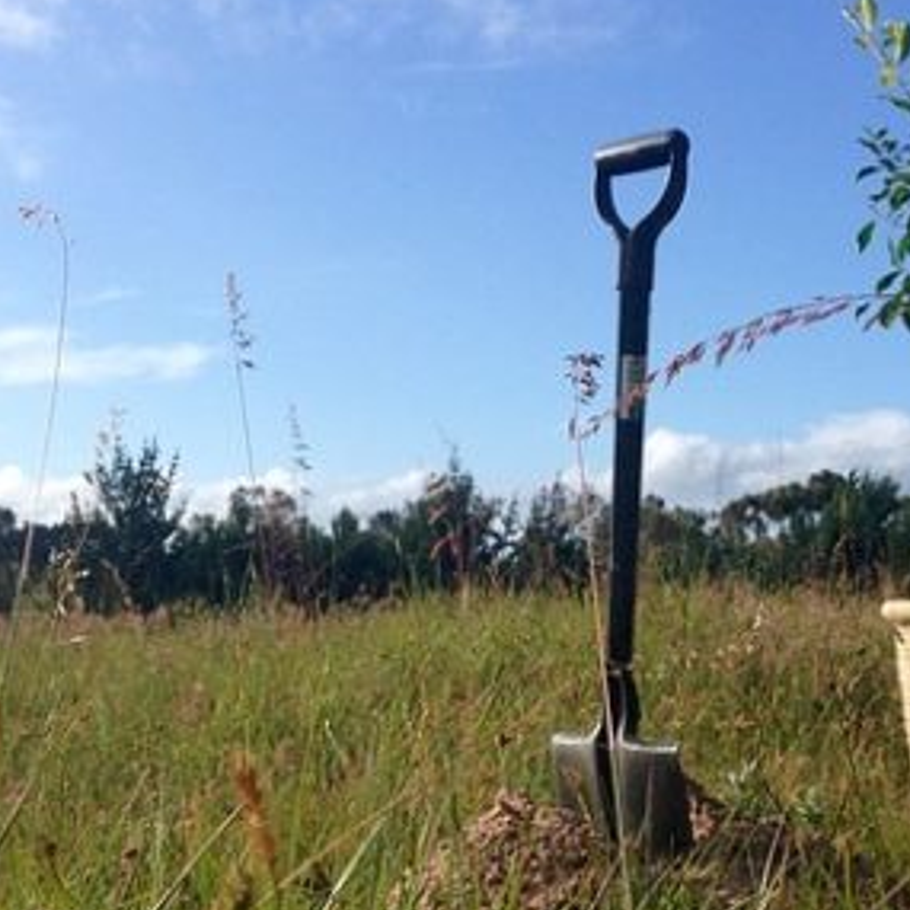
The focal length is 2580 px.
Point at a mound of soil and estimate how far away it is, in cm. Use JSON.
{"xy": [582, 860], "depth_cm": 304.1}
